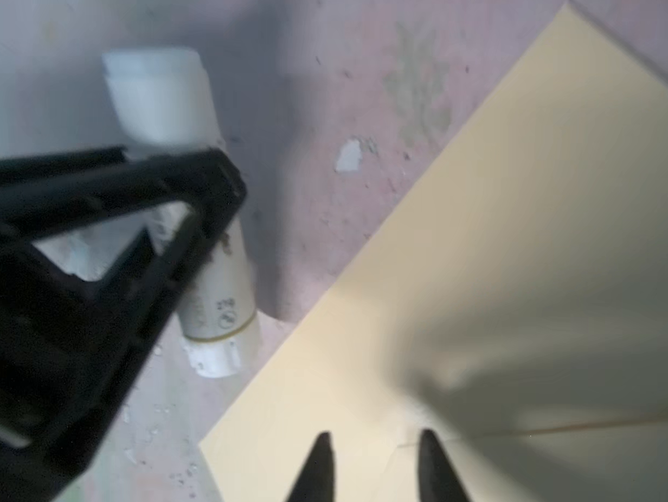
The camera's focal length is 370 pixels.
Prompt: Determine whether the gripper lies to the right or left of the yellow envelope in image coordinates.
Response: left

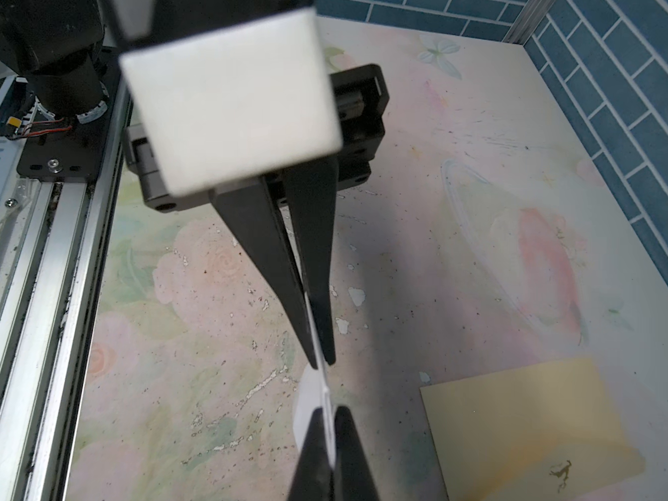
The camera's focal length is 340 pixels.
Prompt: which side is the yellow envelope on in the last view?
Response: right

